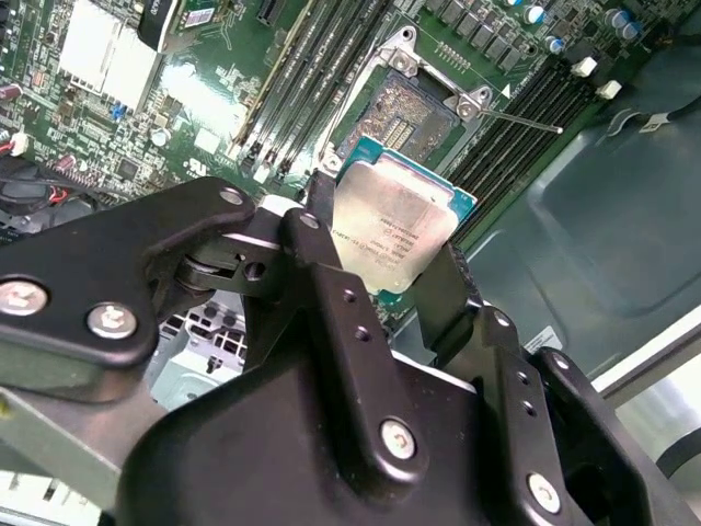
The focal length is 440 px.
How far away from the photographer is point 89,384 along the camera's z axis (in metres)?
0.060

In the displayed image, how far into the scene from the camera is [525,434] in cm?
8.0

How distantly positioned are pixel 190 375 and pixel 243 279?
18.2 cm

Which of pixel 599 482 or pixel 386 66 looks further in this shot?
pixel 386 66

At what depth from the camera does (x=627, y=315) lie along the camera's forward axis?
17.7 centimetres

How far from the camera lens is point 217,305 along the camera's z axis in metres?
0.356

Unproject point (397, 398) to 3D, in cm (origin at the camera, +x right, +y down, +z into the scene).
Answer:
(0.8, 2.3, 7.1)

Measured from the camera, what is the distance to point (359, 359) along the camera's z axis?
0.245 feet

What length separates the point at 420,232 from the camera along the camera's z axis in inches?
5.95

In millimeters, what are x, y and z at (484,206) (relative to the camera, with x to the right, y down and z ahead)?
(89, -35, 286)

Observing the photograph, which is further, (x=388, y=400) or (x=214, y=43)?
(x=214, y=43)

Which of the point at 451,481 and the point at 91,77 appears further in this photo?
the point at 91,77

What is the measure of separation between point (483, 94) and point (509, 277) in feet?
0.354

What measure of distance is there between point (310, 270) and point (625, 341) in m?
0.139

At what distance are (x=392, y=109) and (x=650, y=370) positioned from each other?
0.182m

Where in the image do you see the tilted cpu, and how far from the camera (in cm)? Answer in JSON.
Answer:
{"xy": [404, 214], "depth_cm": 14.7}

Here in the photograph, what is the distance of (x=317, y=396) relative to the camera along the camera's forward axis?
0.074 metres

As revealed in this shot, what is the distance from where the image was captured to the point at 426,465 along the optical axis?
0.064 metres
